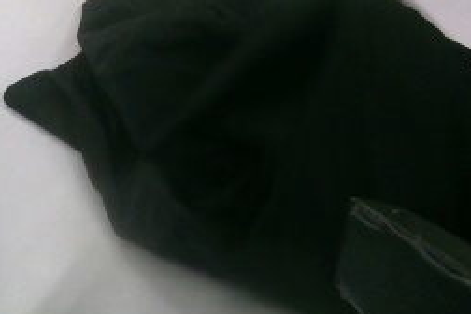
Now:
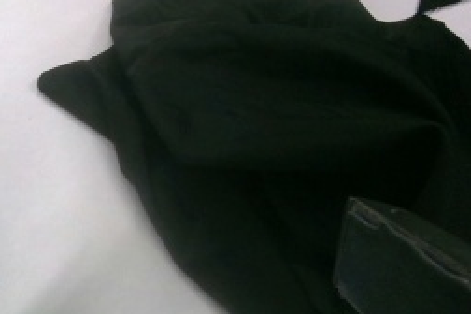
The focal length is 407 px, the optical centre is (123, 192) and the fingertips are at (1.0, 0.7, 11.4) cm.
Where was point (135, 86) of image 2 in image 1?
[104, 86]
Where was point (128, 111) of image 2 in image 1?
[96, 119]
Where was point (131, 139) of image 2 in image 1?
[97, 146]
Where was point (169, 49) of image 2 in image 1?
[137, 42]
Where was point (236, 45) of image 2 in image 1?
[202, 36]
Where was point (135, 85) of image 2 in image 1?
[104, 84]
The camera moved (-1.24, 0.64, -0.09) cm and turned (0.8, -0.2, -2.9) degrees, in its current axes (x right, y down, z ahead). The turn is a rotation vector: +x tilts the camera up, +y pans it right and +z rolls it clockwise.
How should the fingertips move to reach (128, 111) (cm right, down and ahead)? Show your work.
Same point in image 1: (96, 119)
Lens distortion: small
Without the rotation = (96, 119) rotated by (-0.8, 0.2, 2.9) degrees = (101, 124)
Disparity in x = 101 - 128 = -27 px
Pixels from centre = 101 - 123 = -22 px
Depth = (focal length × move right - pixels from centre × move ahead) / disparity = (407 × (-1.24) - (-22) × (-0.09)) / (-27) = (-504.68 - 1.98) / (-27) = -506.66 / (-27) = 18.8 cm
Right of the camera = (x - centre x) × depth / focal length = (128 - 123) × 18.8 / 407 = 0.2 cm
Down from the camera = (y - centre y) × depth / focal length = (111 - 192) × 18.8 / 407 = -3.7 cm
Offset = (right, down, depth) - fingertips = (0.2, -3.7, 18.8) - (1.0, 0.7, 11.4) = (-0.8, -4.4, 7.4) cm
Would closing now pinch that exact spot? no
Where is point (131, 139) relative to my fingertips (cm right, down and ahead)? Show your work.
Same point in image 1: (97, 146)
Lens distortion: small
Without the rotation = (97, 146) rotated by (-0.8, 0.2, 2.9) degrees = (101, 151)
Disparity in x = 101 - 131 = -30 px
Pixels from centre = 101 - 123 = -22 px
Depth = (focal length × move right - pixels from centre × move ahead) / disparity = (407 × (-1.24) - (-22) × (-0.09)) / (-30) = (-504.68 - 1.98) / (-30) = -506.66 / (-30) = 16.9 cm
Right of the camera = (x - centre x) × depth / focal length = (131 - 123) × 16.9 / 407 = 0.3 cm
Down from the camera = (y - centre y) × depth / focal length = (139 - 192) × 16.9 / 407 = -2.2 cm
Offset = (right, down, depth) - fingertips = (0.3, -2.2, 16.9) - (1.0, 0.7, 11.4) = (-0.7, -2.9, 5.5) cm
Would closing now pinch that exact spot? no
